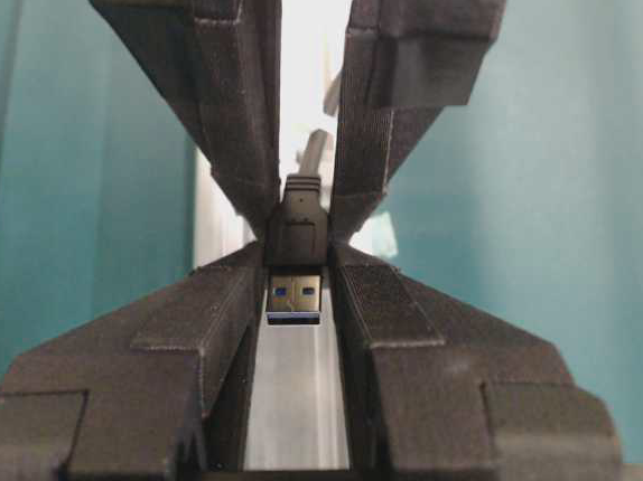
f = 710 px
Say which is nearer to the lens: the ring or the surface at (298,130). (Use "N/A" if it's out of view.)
N/A
What's the depth of the plug in this frame in cm? (Use "N/A" if it's out of view.)
16.1 cm
